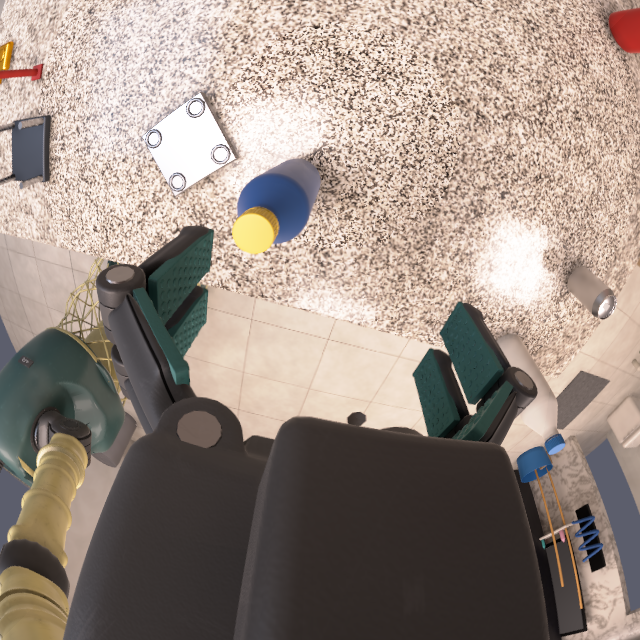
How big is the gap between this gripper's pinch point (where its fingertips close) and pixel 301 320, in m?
1.50

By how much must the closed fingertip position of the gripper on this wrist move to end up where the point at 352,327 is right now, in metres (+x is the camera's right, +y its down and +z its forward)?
(0.177, 0.046, 1.506)

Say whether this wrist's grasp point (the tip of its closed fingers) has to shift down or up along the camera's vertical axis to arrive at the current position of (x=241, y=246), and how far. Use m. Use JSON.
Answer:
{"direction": "up", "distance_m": 0.053}

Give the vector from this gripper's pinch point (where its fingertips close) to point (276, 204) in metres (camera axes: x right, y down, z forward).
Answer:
(-0.041, -0.094, 0.103)

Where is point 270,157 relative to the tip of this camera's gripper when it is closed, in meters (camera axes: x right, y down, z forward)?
(-0.079, -0.245, 0.270)

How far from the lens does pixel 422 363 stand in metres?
0.15

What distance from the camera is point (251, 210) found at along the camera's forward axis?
212mm

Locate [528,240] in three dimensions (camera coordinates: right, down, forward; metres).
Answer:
(0.387, -0.148, 0.444)

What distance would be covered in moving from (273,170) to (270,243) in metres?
0.11

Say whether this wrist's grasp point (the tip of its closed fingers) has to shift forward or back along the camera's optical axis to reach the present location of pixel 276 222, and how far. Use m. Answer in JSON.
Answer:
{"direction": "forward", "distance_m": 0.088}

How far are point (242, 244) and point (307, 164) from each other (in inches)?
8.81

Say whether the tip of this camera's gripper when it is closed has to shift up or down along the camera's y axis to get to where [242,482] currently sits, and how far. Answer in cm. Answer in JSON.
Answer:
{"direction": "down", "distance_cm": 2.9}

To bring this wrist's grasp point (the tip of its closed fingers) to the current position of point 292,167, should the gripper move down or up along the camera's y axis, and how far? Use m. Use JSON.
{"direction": "up", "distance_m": 0.169}

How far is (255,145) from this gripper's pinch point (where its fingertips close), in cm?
38.3

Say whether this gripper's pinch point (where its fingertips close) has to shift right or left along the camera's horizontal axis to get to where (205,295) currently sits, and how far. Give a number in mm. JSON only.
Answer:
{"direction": "left", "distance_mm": 56}

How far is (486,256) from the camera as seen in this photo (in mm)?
474

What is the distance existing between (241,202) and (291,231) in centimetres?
5.5

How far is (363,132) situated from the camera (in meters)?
0.38

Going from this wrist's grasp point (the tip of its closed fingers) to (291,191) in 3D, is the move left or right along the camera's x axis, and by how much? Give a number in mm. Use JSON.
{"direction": "left", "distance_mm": 29}

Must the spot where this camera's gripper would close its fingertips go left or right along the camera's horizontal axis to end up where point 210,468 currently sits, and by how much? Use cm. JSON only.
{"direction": "left", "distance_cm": 2.1}
